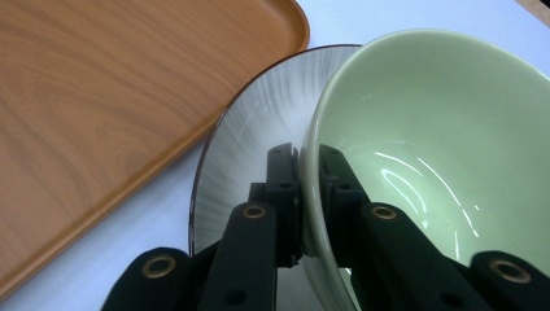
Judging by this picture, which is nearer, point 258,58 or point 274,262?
point 274,262

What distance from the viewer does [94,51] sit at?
5.45 inches

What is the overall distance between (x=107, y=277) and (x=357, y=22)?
0.215 m

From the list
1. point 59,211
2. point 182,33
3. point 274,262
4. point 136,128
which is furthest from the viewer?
point 182,33

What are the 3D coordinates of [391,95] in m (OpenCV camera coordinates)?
(0.058, -0.030, 0.141)

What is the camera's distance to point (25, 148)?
0.375 feet

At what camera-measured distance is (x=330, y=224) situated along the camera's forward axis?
0.250 feet

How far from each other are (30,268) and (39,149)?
0.156 ft

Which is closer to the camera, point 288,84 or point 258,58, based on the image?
point 288,84

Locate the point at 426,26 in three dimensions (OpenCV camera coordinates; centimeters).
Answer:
(12.3, -10.5, 22.8)

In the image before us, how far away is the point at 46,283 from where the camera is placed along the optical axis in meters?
0.103

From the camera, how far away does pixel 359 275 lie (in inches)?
2.76

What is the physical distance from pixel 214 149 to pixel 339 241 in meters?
0.056

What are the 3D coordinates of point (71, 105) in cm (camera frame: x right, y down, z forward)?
(-9.1, -2.2, 12.6)

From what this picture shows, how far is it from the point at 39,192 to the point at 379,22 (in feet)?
0.758

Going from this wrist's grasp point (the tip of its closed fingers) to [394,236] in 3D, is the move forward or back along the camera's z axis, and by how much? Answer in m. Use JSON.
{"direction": "back", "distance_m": 0.050}

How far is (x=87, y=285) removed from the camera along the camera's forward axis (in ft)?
0.346

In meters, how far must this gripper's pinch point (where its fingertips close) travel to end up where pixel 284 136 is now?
0.035

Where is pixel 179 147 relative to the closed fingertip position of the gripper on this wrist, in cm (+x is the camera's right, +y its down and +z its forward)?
(-5.1, -1.0, 1.2)

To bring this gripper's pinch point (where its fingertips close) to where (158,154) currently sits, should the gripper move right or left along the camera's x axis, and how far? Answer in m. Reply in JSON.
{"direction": "left", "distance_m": 0.062}

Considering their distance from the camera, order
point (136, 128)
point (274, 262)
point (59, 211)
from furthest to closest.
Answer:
1. point (136, 128)
2. point (59, 211)
3. point (274, 262)

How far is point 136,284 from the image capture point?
0.173 ft

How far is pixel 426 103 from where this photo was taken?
14.7cm

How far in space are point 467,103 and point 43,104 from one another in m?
0.197

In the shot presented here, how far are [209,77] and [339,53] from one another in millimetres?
70

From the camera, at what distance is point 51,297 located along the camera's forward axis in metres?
0.102

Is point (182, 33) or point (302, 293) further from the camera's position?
point (182, 33)
